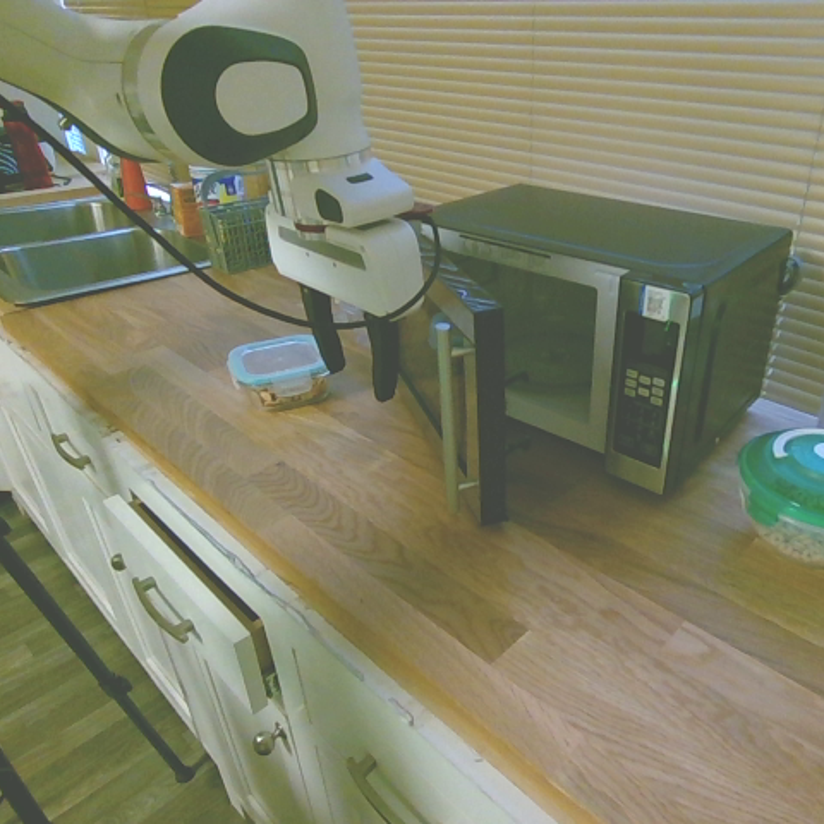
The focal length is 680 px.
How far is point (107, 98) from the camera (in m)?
0.469
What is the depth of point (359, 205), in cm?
51.7
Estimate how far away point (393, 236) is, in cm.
54.1
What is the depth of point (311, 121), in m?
0.491
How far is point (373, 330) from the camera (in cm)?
60.2
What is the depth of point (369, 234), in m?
0.530
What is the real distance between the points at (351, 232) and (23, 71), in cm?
23.0
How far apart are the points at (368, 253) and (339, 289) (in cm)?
8.0
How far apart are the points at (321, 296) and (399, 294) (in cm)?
14.5
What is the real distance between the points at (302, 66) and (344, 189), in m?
0.088
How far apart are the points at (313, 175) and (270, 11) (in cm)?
11.3
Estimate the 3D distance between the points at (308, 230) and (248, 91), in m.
0.139
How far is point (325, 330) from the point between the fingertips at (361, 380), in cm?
6.1
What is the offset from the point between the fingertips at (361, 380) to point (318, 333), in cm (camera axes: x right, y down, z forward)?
-4.3, -4.6, 0.0
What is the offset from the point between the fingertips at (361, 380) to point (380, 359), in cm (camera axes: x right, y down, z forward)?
3.1, -1.6, -6.2
